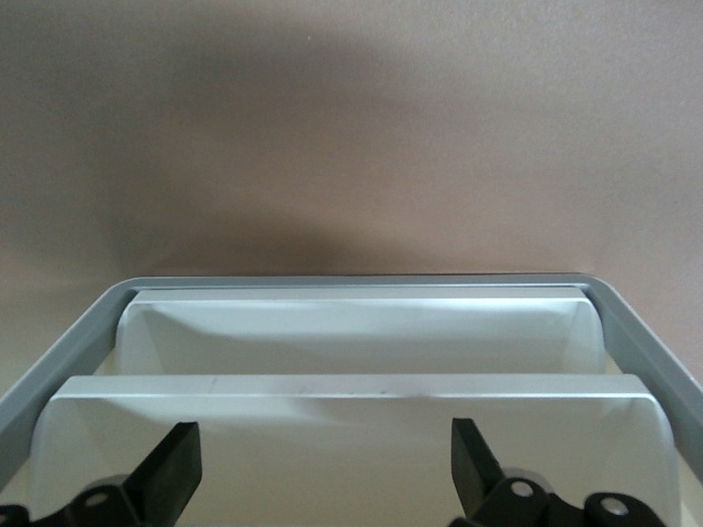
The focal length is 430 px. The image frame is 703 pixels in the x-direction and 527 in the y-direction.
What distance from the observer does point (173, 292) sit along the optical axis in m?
0.24

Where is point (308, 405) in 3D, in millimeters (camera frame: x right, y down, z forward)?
(-19, 56, 174)

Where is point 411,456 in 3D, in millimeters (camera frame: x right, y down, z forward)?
(24, 81, 184)

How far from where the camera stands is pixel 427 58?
0.611 feet

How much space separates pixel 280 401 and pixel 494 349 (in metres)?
0.12

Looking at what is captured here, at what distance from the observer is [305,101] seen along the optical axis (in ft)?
0.65

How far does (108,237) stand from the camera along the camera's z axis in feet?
0.79

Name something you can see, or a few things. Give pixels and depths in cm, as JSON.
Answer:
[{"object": "drawer", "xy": [352, 424], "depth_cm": 17.7}]

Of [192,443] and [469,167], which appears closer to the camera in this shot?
[192,443]

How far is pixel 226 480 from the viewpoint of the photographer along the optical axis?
0.19 m

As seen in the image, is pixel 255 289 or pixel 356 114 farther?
pixel 255 289

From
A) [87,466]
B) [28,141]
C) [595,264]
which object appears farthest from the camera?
[595,264]

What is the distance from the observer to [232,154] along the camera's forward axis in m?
0.21

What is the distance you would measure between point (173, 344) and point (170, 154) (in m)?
0.10

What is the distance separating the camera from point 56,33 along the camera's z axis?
0.608 feet

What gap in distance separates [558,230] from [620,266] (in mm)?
47

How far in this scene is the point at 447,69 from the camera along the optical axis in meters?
0.19

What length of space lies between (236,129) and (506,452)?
0.19m
